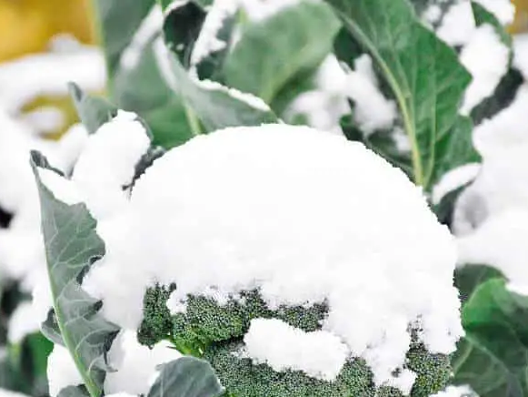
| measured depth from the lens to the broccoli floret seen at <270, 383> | 53 cm |
